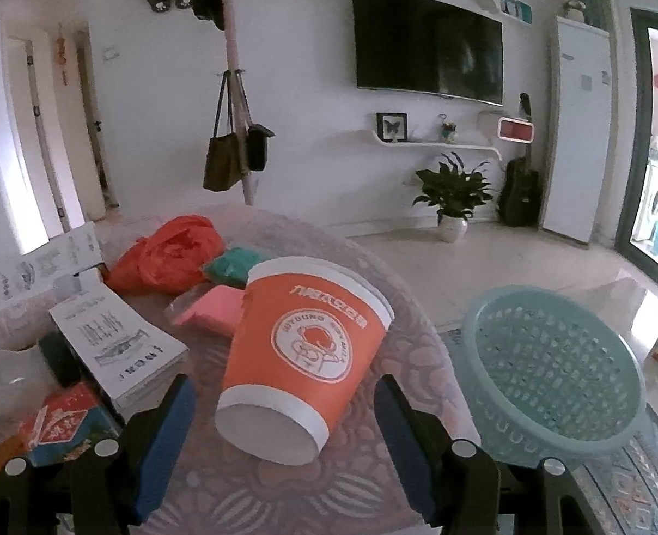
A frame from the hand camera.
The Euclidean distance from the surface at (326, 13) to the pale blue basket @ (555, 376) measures 71.5 in.
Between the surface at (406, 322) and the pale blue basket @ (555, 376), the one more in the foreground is the surface at (406, 322).
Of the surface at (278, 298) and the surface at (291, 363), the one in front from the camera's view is the surface at (291, 363).
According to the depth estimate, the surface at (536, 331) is 16.8 in from the camera.
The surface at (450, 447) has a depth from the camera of 2.8 in.
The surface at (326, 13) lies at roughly 54.9 in from the camera.
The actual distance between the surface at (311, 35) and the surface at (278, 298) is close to 69.1 in.
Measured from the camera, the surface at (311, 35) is 56.7 in away.
